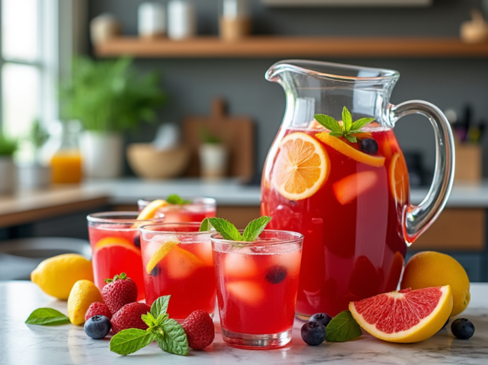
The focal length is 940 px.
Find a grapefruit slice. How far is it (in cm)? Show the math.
Location: (405, 313)
Opposite edges: (355, 319), (452, 308)
Size in the image = √((452 − 355)² + (319 − 308)²) = 98 px
Physical size ≈ 9.2 cm
Depth = focal length × physical size / size in the image = 940 × 9.2 / 98 = 88.2 cm
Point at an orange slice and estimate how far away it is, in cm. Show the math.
Location: (350, 150)
Opposite edges: (316, 134), (382, 165)
Size in the image = √((382 − 316)² + (165 − 134)²) = 73 px
Physical size ≈ 7.4 cm
Depth = focal length × physical size / size in the image = 940 × 7.4 / 73 = 95.3 cm
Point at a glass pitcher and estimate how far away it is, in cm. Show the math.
Location: (347, 180)
Opposite edges: (341, 65), (354, 300)
Size in the image = √((354 − 341)² + (300 − 65)²) = 235 px
Physical size ≈ 24.1 cm
Depth = focal length × physical size / size in the image = 940 × 24.1 / 235 = 96.4 cm
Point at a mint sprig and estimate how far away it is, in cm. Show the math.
Location: (154, 331)
Opposite edges: (110, 344), (180, 325)
Size in the image = √((180 − 110)² + (344 − 325)²) = 73 px
Physical size ≈ 6.6 cm
Depth = focal length × physical size / size in the image = 940 × 6.6 / 73 = 85.0 cm
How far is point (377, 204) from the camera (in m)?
0.953
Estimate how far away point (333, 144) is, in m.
0.948
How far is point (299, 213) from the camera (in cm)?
96.1
